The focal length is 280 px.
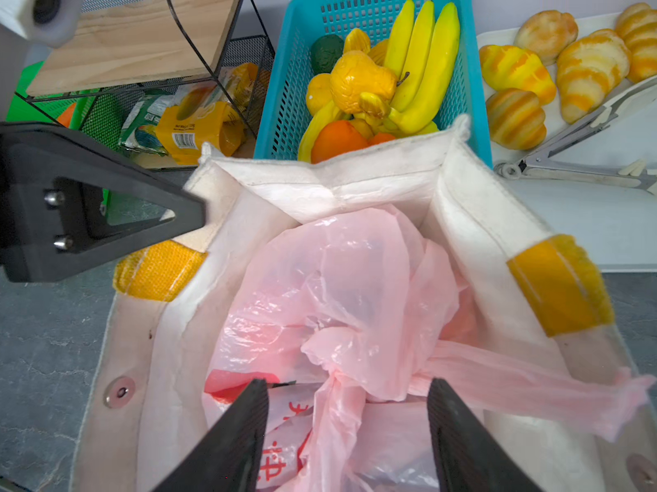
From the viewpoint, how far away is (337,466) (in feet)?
0.49

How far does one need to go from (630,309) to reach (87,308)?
72.7 centimetres

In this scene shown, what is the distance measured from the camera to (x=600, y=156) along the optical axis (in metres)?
0.33

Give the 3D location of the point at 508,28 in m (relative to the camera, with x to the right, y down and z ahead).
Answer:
(0.300, -0.338, 0.428)

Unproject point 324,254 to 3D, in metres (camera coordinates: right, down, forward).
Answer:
(-0.002, 0.005, 0.172)

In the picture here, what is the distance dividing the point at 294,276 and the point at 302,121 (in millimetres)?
316

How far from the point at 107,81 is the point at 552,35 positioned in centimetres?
59.3

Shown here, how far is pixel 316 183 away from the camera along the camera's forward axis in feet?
0.56

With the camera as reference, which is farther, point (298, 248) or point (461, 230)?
point (298, 248)

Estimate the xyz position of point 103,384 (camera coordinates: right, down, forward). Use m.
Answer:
(-0.125, 0.072, 0.166)

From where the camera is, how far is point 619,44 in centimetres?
32.9

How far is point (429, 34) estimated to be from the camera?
1.110ft

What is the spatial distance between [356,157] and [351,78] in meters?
0.22

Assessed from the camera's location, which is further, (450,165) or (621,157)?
(621,157)

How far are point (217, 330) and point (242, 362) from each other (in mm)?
36

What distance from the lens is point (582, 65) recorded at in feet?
1.11

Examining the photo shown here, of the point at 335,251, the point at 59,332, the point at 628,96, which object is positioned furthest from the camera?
the point at 59,332

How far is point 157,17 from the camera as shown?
37.8 centimetres

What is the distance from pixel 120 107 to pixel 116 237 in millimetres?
501

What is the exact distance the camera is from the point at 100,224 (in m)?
0.17

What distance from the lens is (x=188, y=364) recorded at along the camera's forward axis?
19.3 cm

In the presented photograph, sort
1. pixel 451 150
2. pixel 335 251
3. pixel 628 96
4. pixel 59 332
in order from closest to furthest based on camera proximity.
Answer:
pixel 451 150 < pixel 335 251 < pixel 628 96 < pixel 59 332

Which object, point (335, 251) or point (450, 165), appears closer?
point (450, 165)
